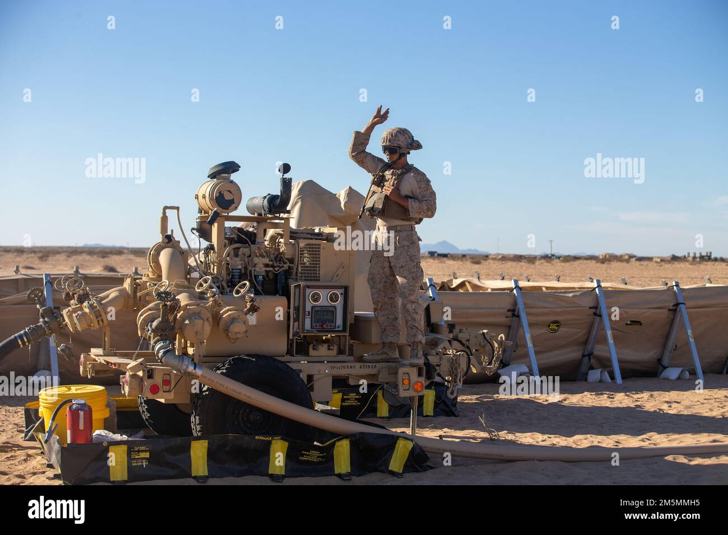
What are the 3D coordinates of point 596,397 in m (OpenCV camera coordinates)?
(3.34, 1.87, 11.02)

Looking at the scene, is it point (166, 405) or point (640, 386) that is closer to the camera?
point (166, 405)

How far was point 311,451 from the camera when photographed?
6516 mm

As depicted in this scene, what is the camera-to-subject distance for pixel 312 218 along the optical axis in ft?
46.8

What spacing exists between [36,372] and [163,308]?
202 inches

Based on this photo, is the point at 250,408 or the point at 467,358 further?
the point at 467,358

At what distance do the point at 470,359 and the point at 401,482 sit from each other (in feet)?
8.14

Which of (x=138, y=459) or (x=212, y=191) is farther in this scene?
(x=212, y=191)

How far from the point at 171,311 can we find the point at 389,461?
229 cm

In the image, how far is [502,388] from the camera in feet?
35.9

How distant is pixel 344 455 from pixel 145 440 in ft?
5.43

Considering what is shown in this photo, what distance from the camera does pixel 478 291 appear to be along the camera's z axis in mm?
12617

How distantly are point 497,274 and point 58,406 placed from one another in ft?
140

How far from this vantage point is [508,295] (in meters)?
12.1

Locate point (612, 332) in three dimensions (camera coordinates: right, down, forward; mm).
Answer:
(4095, 1073, 12602)

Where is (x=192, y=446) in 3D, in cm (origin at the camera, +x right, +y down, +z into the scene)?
(-140, 146, 626)

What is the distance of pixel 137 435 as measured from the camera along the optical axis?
314 inches

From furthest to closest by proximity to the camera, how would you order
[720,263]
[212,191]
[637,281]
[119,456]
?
[720,263] → [637,281] → [212,191] → [119,456]

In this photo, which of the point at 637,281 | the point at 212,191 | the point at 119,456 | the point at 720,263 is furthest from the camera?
the point at 720,263

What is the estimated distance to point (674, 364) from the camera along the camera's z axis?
1293 centimetres

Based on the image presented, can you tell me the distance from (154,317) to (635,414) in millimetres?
6300

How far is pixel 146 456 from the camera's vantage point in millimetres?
6117

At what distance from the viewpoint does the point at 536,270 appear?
55.5 m
